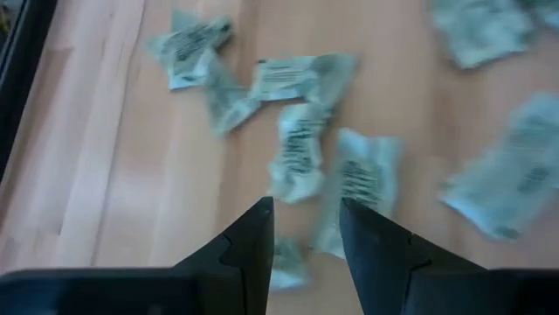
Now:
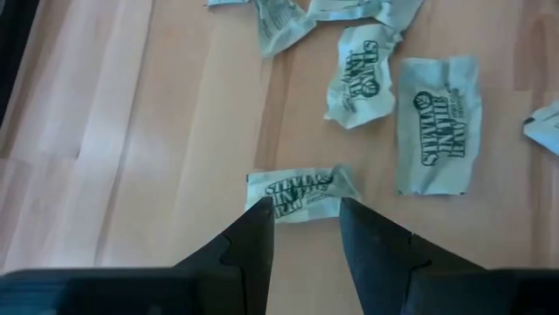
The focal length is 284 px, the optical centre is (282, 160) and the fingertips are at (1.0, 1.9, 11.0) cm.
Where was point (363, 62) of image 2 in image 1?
[299, 138]
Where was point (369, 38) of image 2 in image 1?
[303, 116]
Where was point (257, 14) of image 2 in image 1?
[208, 97]
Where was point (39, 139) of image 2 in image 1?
[27, 215]
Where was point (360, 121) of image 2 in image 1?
[297, 195]
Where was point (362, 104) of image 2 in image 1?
[298, 180]
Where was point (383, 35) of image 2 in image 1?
[314, 113]
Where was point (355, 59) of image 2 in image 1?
[291, 136]
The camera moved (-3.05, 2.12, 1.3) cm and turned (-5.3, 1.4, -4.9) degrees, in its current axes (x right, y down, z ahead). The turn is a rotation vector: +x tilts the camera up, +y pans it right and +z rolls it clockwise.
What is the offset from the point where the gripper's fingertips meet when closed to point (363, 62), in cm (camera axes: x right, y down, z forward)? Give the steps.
In image 1: (299, 138)
Lens distortion: small
Corrected for the turn = (299, 138) rotated by (5.3, -1.4, 4.9) degrees = (295, 113)
Shift in x = 295 - 363 = -68 px
Pixels from centre = 295 - 282 = 13 px
Depth = (focal length * move right - pixels from centre * move ahead) / shift = (284 * (-3.05) - 13 * 1.3) / (-68) = (-866.2 - 16.9) / (-68) = -883.1 / (-68) = 13.0 cm
Right of the camera = (x - centre x) * depth / focal length = (363 - 282) * 13.0 / 284 = 3.7 cm
Down from the camera = (y - centre y) * depth / focal length = (62 - 160) * 13.0 / 284 = -4.5 cm
Offset = (right, down, depth) - fingertips = (3.7, -4.5, 13.0) - (1.0, 1.9, 11.0) = (2.7, -6.4, 2.0) cm
Between the fingers? no
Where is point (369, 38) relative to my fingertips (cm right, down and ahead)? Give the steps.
In image 1: (303, 116)
Lens distortion: small
Corrected for the turn = (303, 116) rotated by (5.3, -1.4, 4.9) degrees = (301, 90)
Shift in x = 301 - 369 = -68 px
Pixels from centre = 301 - 282 = 19 px
Depth = (focal length * move right - pixels from centre * move ahead) / shift = (284 * (-3.05) - 19 * 1.3) / (-68) = (-866.2 - 24.7) / (-68) = -890.9 / (-68) = 13.1 cm
Right of the camera = (x - centre x) * depth / focal length = (369 - 282) * 13.1 / 284 = 4.0 cm
Down from the camera = (y - centre y) * depth / focal length = (38 - 160) * 13.1 / 284 = -5.6 cm
Offset = (right, down, depth) - fingertips = (4.0, -5.6, 13.1) - (1.0, 1.9, 11.0) = (3.0, -7.5, 2.1) cm
Between the fingers? no
